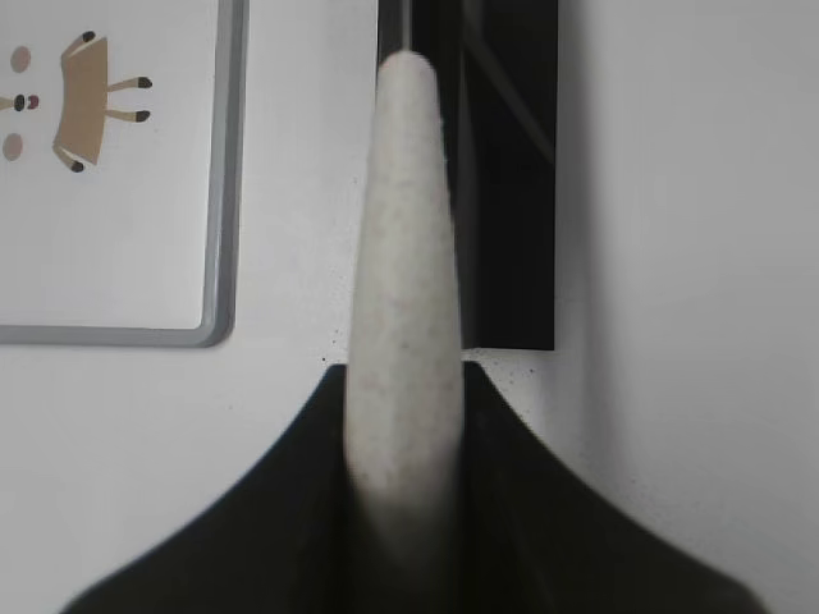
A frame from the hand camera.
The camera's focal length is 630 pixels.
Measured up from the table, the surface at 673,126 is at 0.000 meters.
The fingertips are 0.141 meters off the table.
